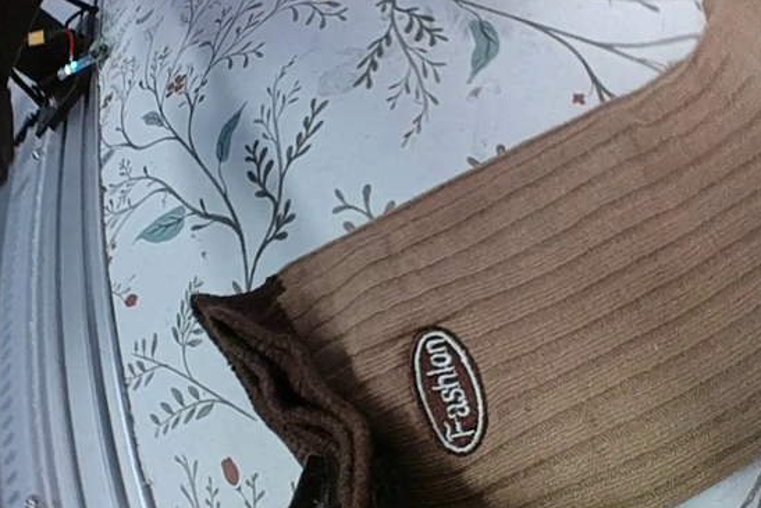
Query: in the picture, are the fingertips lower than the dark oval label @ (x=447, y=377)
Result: Yes.
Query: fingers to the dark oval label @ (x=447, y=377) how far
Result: The dark oval label @ (x=447, y=377) is 2.9 cm away.
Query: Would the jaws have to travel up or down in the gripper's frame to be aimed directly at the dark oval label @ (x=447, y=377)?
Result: For pointing at the dark oval label @ (x=447, y=377), the required vertical shift in gripper coordinates is up.
